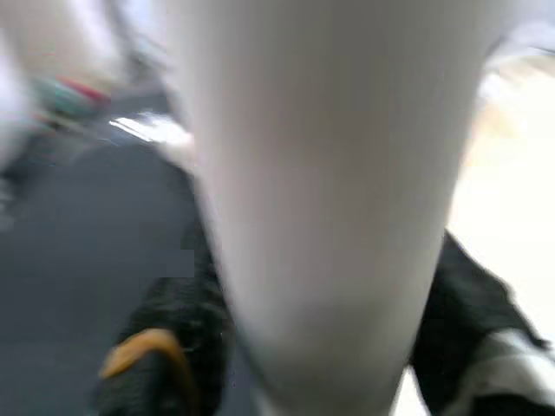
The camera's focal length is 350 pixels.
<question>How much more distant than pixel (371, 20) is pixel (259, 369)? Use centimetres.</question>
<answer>2.3</answer>
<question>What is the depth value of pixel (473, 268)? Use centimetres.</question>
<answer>6.2</answer>
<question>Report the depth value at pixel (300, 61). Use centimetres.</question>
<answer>4.2</answer>
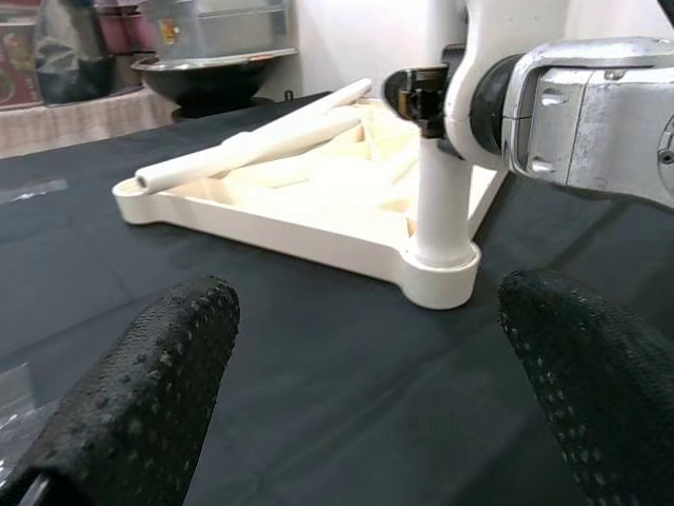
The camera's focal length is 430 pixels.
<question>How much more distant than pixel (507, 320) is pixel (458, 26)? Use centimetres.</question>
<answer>12.0</answer>
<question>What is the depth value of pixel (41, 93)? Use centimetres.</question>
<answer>101.1</answer>
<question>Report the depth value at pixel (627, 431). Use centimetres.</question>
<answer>6.4</answer>
